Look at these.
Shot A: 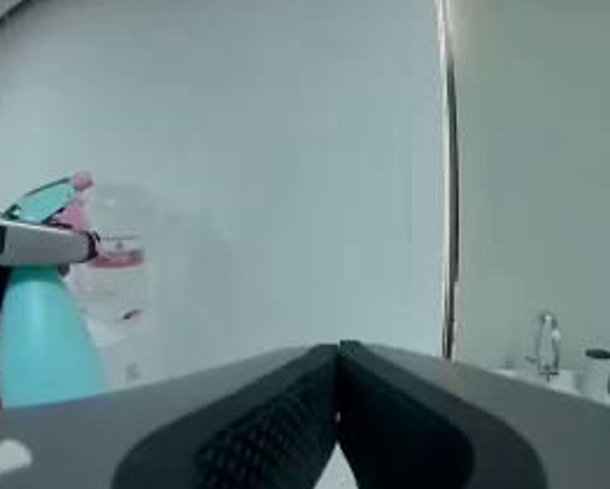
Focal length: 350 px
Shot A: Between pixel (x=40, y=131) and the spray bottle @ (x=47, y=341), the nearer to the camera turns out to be the spray bottle @ (x=47, y=341).
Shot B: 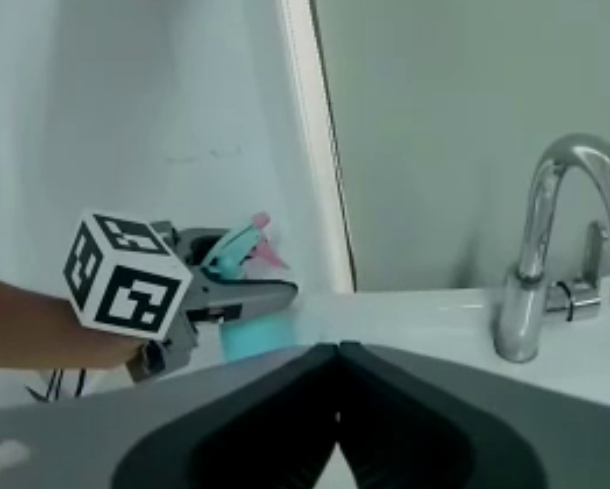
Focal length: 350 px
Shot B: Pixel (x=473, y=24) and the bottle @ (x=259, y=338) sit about 46 centimetres from each other.
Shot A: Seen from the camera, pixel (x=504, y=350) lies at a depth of 105 centimetres.
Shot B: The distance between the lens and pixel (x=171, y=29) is 36 centimetres.
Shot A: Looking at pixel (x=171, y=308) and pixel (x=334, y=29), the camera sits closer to pixel (x=334, y=29).
